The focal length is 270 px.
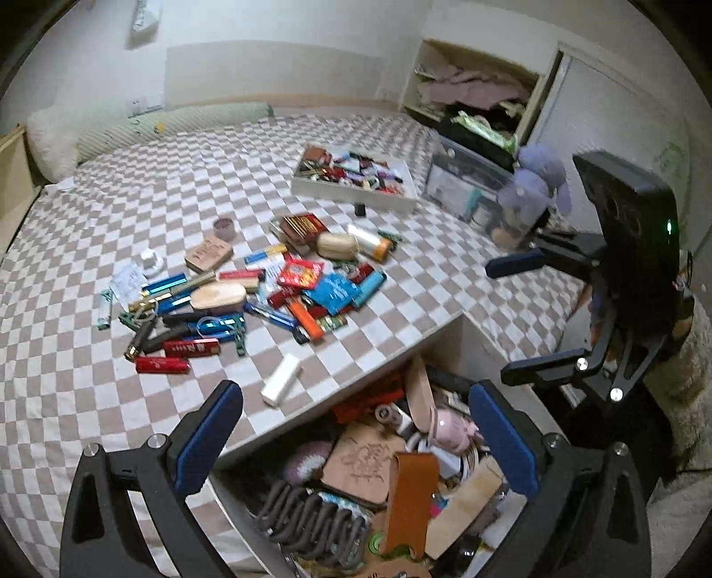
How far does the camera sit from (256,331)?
365 mm

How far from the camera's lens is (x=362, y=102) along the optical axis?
1290mm

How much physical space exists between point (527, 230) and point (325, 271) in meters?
0.55

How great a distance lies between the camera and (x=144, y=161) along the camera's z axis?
615mm

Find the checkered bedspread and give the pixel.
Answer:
(111, 391)

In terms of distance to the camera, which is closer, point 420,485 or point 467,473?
point 420,485

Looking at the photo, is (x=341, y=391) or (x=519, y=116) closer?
(x=341, y=391)

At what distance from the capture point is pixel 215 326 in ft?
1.10

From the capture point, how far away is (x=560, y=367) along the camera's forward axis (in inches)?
4.54

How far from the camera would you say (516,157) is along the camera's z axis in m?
0.54

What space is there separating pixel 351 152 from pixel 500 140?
451 millimetres

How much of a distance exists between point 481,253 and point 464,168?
0.23m

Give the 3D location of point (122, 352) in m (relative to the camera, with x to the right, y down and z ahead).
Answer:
(-0.327, 0.068, 0.279)

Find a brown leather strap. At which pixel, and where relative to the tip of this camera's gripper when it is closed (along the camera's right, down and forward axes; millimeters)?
(410, 494), offset (50, 134, 67)

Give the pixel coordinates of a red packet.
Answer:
(301, 274)

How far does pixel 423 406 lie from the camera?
270mm

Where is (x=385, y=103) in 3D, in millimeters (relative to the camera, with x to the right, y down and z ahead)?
(195, -1257, 1362)

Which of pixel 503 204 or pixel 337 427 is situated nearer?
pixel 337 427

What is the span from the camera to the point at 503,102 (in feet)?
3.04

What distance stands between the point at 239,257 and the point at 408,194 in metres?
0.47
